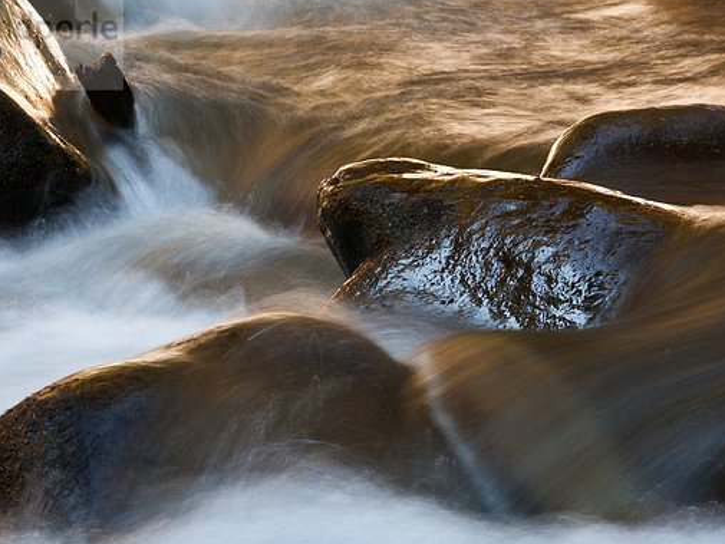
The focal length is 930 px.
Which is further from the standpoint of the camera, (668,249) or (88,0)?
(88,0)

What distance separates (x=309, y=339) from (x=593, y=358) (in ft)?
2.96

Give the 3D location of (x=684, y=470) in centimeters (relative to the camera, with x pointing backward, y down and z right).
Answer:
(-243, 51, 83)

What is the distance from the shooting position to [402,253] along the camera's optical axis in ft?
11.5

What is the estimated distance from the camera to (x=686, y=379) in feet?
8.74

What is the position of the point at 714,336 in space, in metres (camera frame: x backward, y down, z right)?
(-2.82, 0.19, 1.05)

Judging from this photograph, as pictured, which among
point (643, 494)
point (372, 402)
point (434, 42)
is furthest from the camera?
point (434, 42)

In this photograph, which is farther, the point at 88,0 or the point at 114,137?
the point at 88,0

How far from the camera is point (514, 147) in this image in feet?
17.9

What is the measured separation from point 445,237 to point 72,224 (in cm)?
262

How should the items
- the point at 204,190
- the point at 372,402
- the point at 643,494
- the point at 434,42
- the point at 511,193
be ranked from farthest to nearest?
1. the point at 434,42
2. the point at 204,190
3. the point at 511,193
4. the point at 372,402
5. the point at 643,494

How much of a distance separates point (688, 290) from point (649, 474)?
0.87 metres

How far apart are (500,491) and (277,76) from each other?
5.51 m

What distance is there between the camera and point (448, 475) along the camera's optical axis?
2.56 meters

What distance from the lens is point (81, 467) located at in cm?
253

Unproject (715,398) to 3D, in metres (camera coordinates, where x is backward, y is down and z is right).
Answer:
(-2.58, 0.34, 0.96)

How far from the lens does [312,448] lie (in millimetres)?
2642

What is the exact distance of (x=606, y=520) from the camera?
7.77 feet

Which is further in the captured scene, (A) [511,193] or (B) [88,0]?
(B) [88,0]

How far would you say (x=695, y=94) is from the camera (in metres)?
6.31

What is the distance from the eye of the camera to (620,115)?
4464mm

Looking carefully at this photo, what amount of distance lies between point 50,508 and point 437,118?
4.25 metres

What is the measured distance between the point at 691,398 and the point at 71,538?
172 cm
